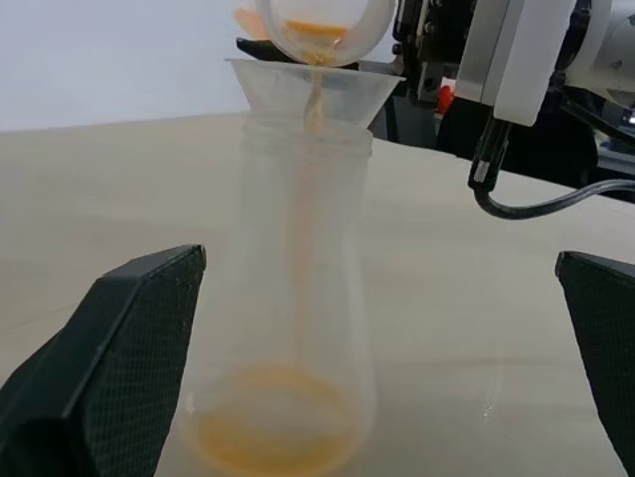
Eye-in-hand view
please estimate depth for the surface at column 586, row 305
9 cm

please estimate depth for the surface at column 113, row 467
6 cm

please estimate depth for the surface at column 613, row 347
8 cm

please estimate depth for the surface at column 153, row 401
8 cm

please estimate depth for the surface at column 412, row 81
21 cm

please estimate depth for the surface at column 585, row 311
9 cm

